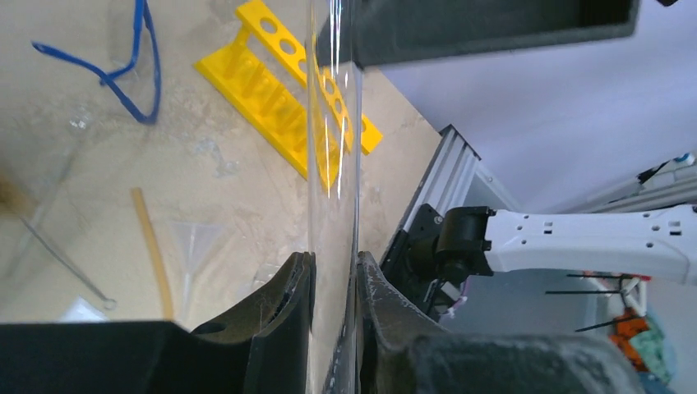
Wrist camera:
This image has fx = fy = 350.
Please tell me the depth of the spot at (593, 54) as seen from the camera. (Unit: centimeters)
49.4 cm.
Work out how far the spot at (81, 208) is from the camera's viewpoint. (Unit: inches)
13.4 in.
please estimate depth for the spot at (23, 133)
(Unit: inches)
13.0 in.
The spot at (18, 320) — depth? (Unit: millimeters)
293 mm.
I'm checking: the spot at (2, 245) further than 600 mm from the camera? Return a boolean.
False
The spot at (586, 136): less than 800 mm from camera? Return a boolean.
True
